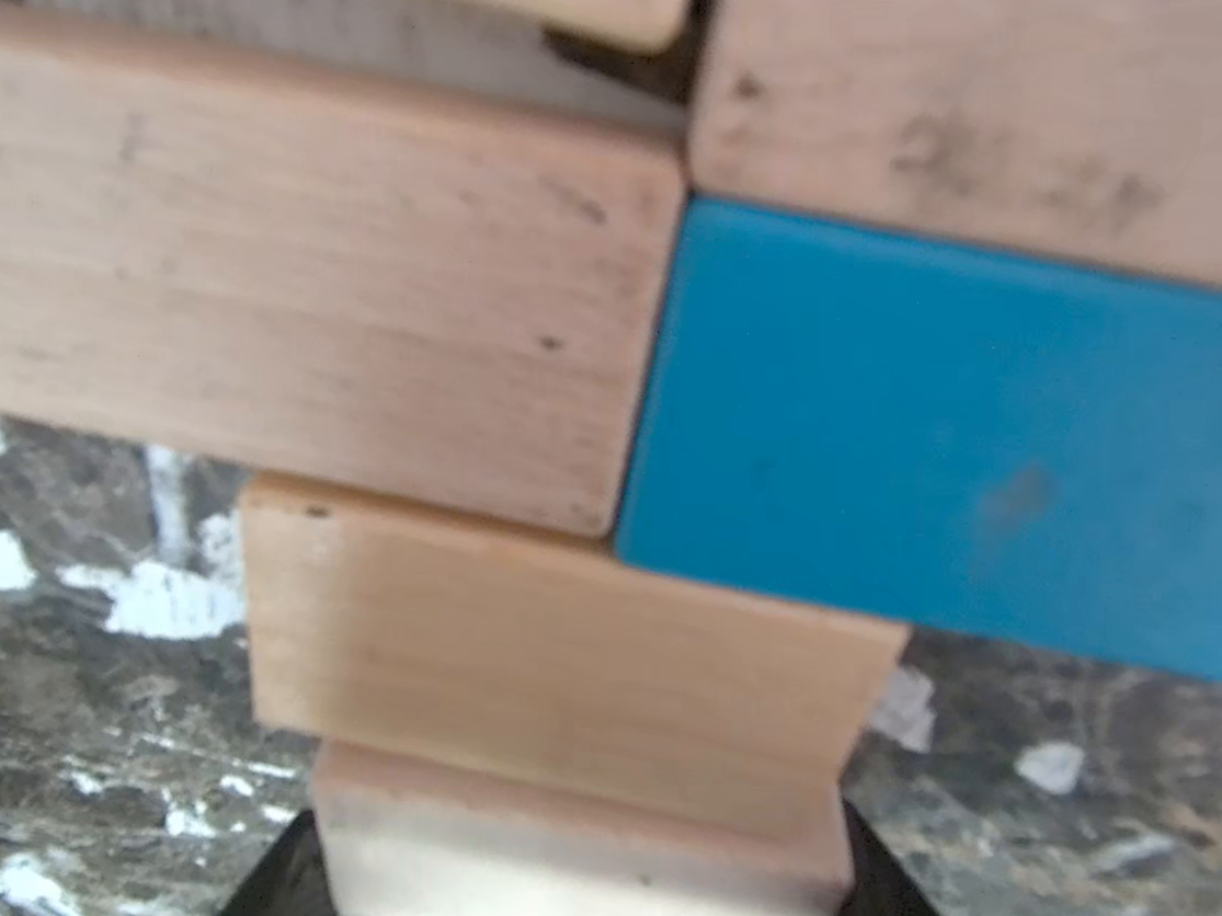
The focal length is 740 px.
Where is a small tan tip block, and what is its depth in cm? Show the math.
Position in the image: (580, 895)
Edges: (324, 847), (843, 897)
Apparent span = √((843 - 324)² + (897 - 847)²) = 521 px
Actual span ≈ 5.8 cm
Distance = focal length · actual span / apparent span = 740 · 5.8 / 521 = 8.2 cm
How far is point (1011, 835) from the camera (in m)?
0.097
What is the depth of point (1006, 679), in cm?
8.5
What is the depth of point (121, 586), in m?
0.094
